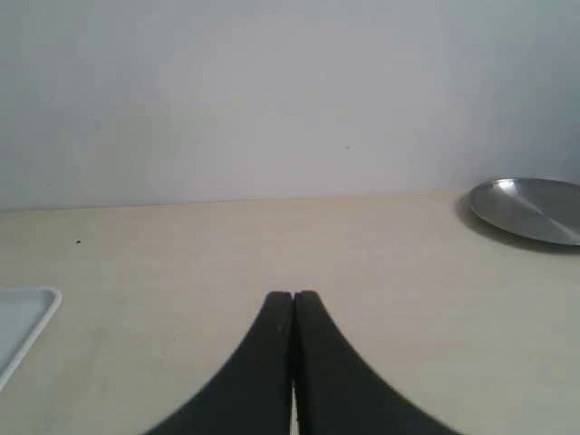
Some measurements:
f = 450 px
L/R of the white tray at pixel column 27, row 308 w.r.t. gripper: Left
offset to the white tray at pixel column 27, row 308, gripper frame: 265 mm to the left, then 192 mm down, then 296 mm forward
